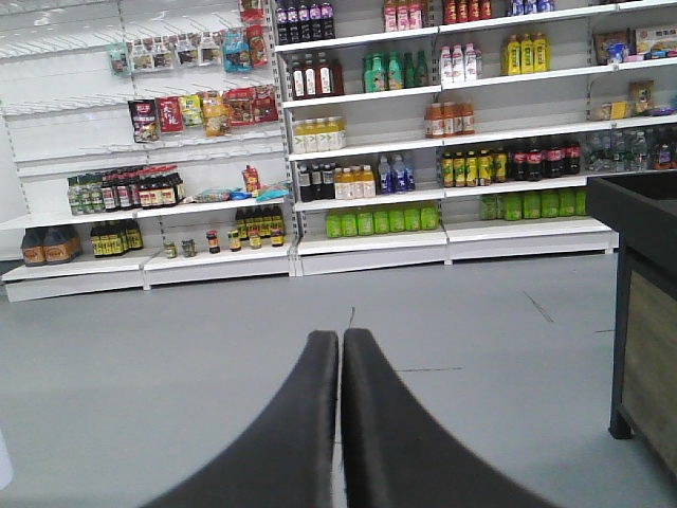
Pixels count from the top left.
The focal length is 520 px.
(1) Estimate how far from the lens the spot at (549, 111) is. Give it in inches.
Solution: 120.8 in
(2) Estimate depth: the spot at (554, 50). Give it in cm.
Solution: 296.4 cm
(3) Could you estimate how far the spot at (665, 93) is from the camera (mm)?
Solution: 2991 mm
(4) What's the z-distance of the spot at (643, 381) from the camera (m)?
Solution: 1.283 m
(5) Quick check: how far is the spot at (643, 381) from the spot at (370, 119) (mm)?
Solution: 2225 mm
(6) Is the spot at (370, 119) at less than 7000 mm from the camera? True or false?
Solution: true
